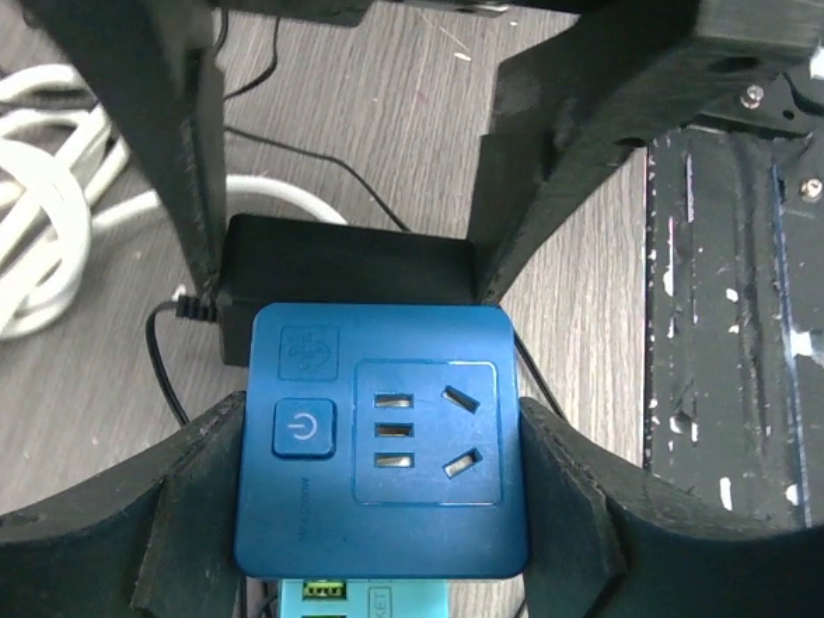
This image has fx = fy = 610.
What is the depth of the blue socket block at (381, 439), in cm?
12.6
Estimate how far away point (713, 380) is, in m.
0.248
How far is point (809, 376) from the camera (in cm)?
25.0
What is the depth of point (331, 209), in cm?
25.4
